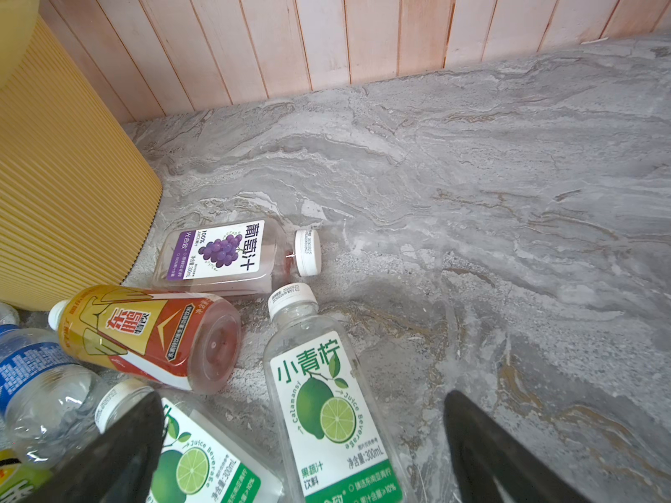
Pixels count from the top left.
Compute the norm of the vector from the red-gold bottle seen at (146, 335) to the lime-label bottle seen at (328, 400).
Options: 137 millimetres | 80 millimetres | 47 millimetres
Answer:
137 millimetres
Estimate the distance from the camera to the red-gold bottle seen at (146, 335).
Options: 191 millimetres | 544 millimetres | 918 millimetres | 322 millimetres
Answer:
191 millimetres
camera to the surface at (216, 327) distance pls
Options: 386 millimetres | 206 millimetres | 110 millimetres | 59 millimetres
Answer:
206 millimetres
Between the surface at (44, 276) and the grape bottle seen at (224, 252), how far is it?
Options: 100 millimetres | 175 millimetres | 308 millimetres | 542 millimetres
Answer:
175 millimetres
Range to the lime-label bottle seen at (328, 400)?
Options: 91 millimetres | 183 millimetres
Answer:
183 millimetres
Estimate depth: the grape bottle seen at (224, 252).
Options: 143 millimetres | 82 millimetres | 250 millimetres
Answer:
250 millimetres
So how far away from us is the surface at (462, 324) in this picture?
Options: 428 millimetres | 235 millimetres
Answer:
235 millimetres
